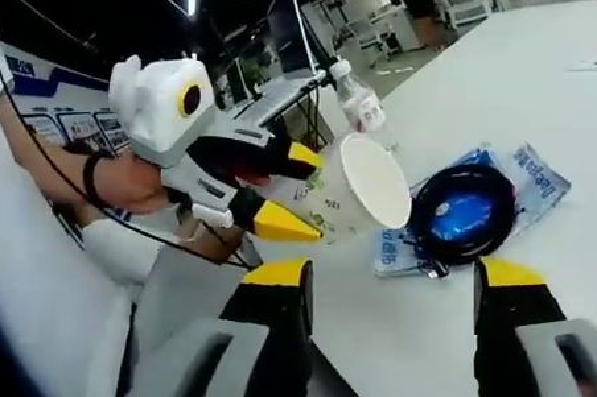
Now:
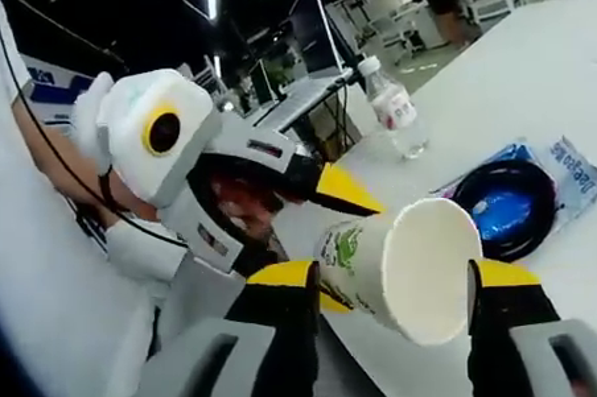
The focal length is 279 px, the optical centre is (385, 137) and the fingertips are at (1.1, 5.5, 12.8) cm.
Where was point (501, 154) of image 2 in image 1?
[465, 159]
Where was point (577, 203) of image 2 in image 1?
[537, 207]
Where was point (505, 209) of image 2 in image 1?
[466, 211]
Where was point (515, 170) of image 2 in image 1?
[478, 174]
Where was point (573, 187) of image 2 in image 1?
[534, 192]
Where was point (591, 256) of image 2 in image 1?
[550, 258]
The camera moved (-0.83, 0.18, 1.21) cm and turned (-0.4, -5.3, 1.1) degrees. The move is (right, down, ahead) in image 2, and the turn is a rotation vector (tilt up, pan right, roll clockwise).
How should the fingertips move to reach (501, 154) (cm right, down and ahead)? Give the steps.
Match in image 1: (465, 159)
Lens distortion: small
With the camera's turn undone = (465, 159) rotated by (0.4, 5.3, -1.1) degrees = (494, 156)
Parallax in x = 494 - 501 = -7 px, too small to triangulate
Depth by eye ≈ 32.3 cm
Right of the camera ≈ 14.2 cm
Down from the camera ≈ 2.2 cm
Offset = (right, down, depth) - fingertips = (14.2, 2.2, 32.3) - (1.1, 5.5, 12.8) = (13.1, -3.3, 19.5) cm
Is that point where the fingertips would close? no
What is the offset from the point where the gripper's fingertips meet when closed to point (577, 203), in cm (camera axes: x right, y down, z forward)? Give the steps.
Match in image 1: (537, 207)
Lens distortion: too large to triangulate
Depth by eye ≈ 21.1 cm
Right of the camera ≈ 18.0 cm
Down from the camera ≈ 6.3 cm
Offset = (right, down, depth) - fingertips = (18.0, 6.3, 21.1) - (1.1, 5.5, 12.8) = (16.9, 0.8, 8.3) cm
Is that point where the fingertips would close? no
